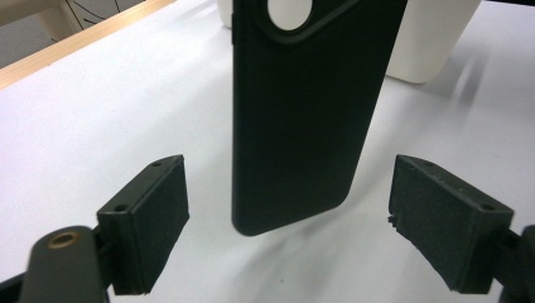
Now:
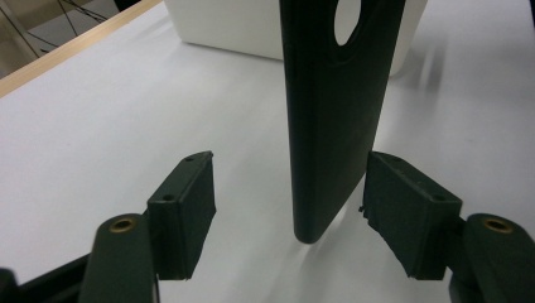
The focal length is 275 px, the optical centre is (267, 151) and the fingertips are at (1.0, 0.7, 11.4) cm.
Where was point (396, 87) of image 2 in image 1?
[429, 94]
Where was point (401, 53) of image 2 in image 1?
[440, 60]
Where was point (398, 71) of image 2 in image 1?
[433, 78]
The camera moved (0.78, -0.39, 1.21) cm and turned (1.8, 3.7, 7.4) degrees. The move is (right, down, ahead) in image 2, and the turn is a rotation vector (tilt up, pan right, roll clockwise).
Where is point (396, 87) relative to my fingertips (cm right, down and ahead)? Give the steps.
Same point in image 1: (429, 94)
Lens distortion: small
Without the rotation = (429, 94) rotated by (-1.8, -3.7, -7.4) degrees = (397, 86)
Shift in x = 397 - 396 = 1 px, too small to triangulate
Estimated depth: about 26.2 cm
Right of the camera: about 12.4 cm
Down from the camera: about -6.2 cm
From the fingertips = (right, down, depth) - fingertips = (12.4, -6.2, 26.2) - (1.0, 0.7, 11.4) = (11.4, -6.9, 14.8) cm
Would closing now pinch that exact spot? no
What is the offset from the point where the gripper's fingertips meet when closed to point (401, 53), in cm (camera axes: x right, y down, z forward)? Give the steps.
Same point in image 1: (440, 60)
Lens distortion: small
Without the rotation = (440, 60) rotated by (-1.8, -3.7, -7.4) degrees = (403, 53)
Shift in x = 403 - 401 = 2 px, too small to triangulate
Estimated depth: about 24.2 cm
Right of the camera = (x - centre x) * depth / focal length = (401 - 267) * 24.2 / 275 = 11.8 cm
Down from the camera = (y - centre y) * depth / focal length = (53 - 151) * 24.2 / 275 = -8.6 cm
From the fingertips = (right, down, depth) - fingertips = (11.8, -8.6, 24.2) - (1.0, 0.7, 11.4) = (10.8, -9.3, 12.8) cm
Would closing now pinch that exact spot? no
